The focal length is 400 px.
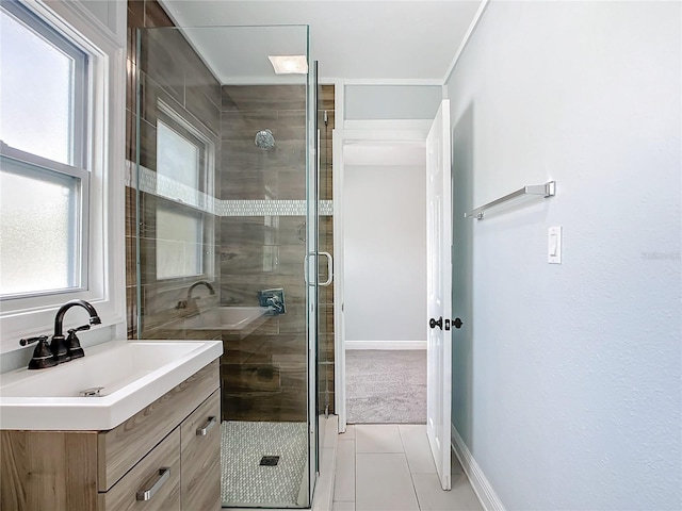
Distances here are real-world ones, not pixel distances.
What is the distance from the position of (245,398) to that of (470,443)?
51.8 inches

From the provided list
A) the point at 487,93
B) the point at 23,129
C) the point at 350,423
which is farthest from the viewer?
the point at 350,423

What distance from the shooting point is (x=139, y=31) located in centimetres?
193

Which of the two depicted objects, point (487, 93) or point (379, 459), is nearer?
point (487, 93)

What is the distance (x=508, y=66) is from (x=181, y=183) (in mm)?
1696

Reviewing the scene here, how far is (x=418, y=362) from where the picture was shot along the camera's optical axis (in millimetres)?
4766

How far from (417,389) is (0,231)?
3406mm

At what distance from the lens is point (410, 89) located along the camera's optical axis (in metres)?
2.99

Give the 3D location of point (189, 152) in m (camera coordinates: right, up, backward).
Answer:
(-0.83, 0.56, -2.16)

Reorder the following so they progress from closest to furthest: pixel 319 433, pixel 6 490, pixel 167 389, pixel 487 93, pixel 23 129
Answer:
1. pixel 6 490
2. pixel 167 389
3. pixel 23 129
4. pixel 487 93
5. pixel 319 433

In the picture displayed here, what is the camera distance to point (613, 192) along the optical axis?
1030mm

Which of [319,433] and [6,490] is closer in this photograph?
[6,490]

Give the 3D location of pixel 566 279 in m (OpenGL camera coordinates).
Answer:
(0.72, -0.08, -1.26)

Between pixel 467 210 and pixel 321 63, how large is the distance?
4.67 ft

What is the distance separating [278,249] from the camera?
2232mm

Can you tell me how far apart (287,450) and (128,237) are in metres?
1.35

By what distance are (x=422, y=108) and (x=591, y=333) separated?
90.9 inches

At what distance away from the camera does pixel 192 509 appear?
4.39ft

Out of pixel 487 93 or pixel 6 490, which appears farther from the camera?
pixel 487 93

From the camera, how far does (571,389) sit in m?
1.23

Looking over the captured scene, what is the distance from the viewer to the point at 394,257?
540cm

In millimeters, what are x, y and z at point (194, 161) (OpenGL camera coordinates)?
(-802, 516, -2170)

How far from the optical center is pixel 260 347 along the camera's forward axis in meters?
2.28
